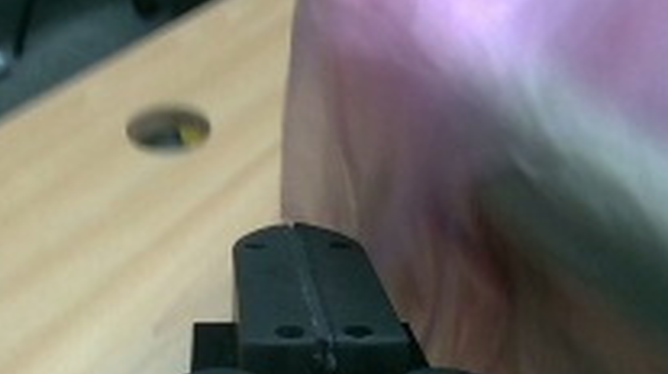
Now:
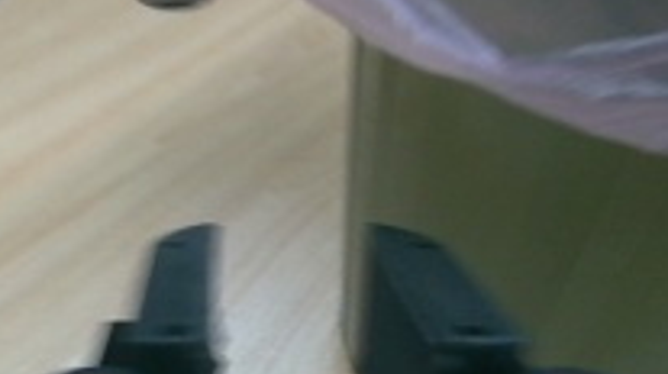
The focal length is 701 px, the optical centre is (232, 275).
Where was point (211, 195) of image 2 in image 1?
out of view
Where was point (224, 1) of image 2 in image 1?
[220, 141]
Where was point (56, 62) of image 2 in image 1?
[43, 224]
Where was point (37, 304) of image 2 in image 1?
out of view
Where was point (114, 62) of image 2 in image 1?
[105, 223]
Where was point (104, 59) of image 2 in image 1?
[94, 219]
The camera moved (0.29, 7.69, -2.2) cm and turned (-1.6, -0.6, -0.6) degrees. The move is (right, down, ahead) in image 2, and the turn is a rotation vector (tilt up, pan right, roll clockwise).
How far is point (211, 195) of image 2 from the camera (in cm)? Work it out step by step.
Match in image 1: out of view, so can't triangulate
Estimated depth ≈ 29.6 cm
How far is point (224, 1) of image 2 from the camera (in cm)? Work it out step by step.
Match in image 1: (220, 141)
Lens distortion: small
Without the rotation = (220, 141) rotated by (1.6, 0.6, 0.6) degrees = (229, 121)
Shift in y = 121 − 1 = 120 px
Pixels from centre = 121 − 275 = -154 px
Depth = (focal length × move down − pixels from centre × move ahead) ÷ shift = (701 × 7.69 − (-154) × (-2.2)) ÷ 120 = (5390.69 − 338.8) ÷ 120 = 5051.89 ÷ 120 = 42.1 cm
